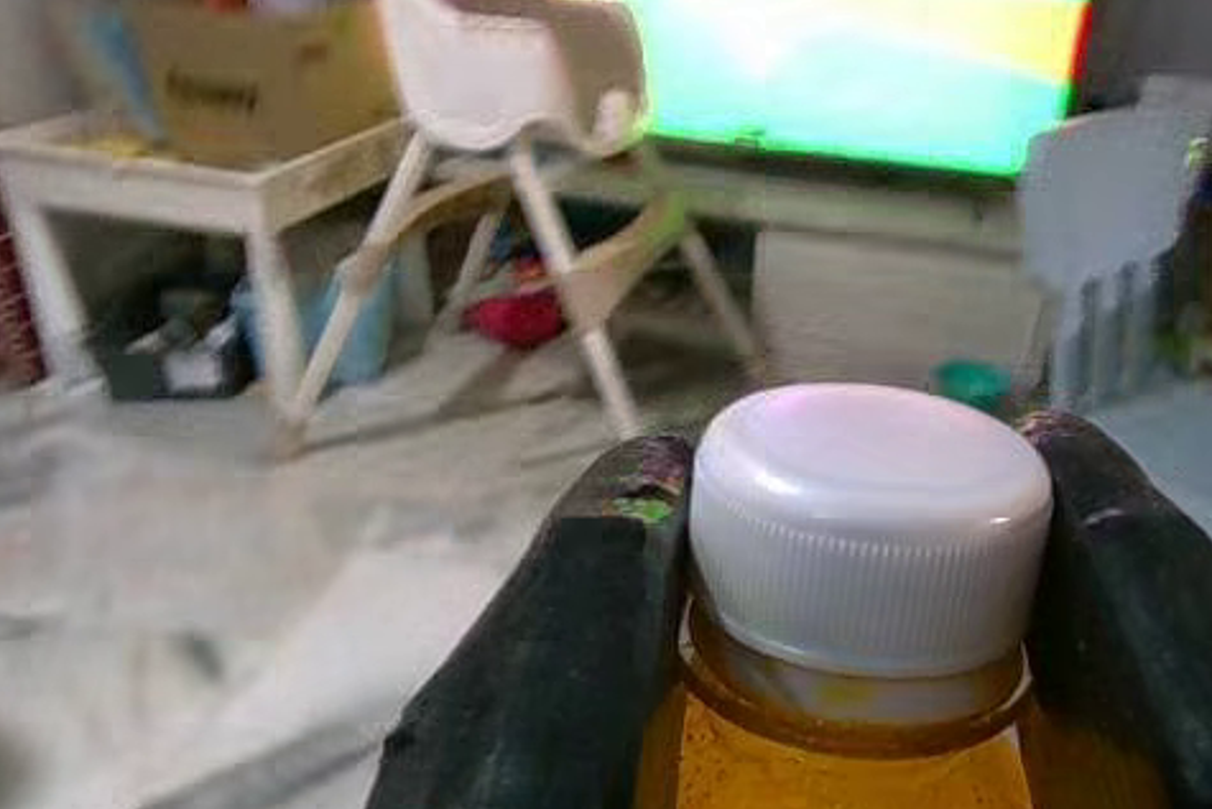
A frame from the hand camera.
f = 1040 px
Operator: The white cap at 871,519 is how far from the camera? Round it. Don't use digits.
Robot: Seven centimetres.
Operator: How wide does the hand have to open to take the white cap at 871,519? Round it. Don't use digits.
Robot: Three centimetres.
